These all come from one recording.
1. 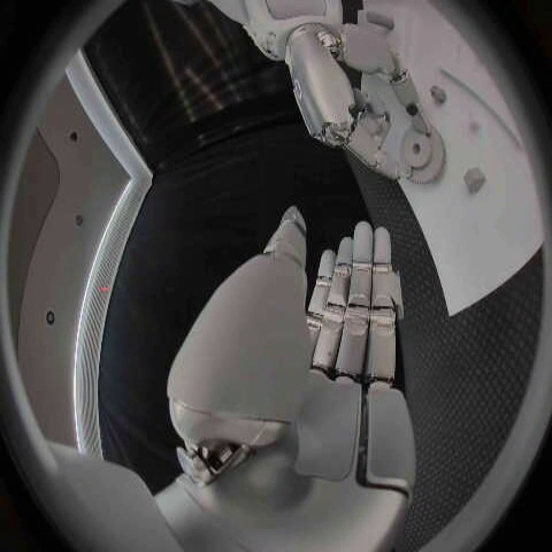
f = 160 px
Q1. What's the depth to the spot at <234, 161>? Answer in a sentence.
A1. It's about 42.5 inches away.

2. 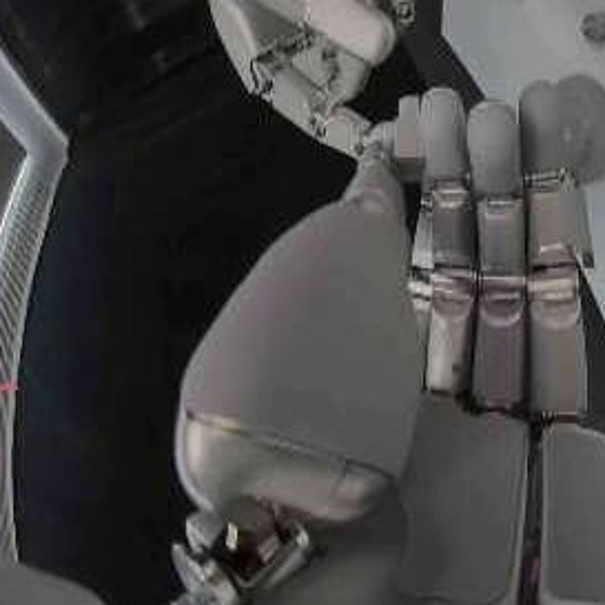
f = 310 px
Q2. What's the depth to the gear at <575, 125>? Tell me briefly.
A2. 4.7 inches or so.

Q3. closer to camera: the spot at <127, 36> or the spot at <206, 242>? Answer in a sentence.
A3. The spot at <206, 242> is nearer.

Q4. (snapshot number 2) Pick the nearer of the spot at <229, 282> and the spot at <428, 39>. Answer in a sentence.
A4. That's the spot at <428, 39>.

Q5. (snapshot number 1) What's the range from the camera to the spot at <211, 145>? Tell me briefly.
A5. 50.2 inches.

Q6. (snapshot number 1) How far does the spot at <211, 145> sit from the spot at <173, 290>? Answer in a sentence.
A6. That's roughly 48.5 inches.

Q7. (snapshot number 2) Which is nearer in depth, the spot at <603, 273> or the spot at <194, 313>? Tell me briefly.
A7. Looks like the spot at <603, 273>.

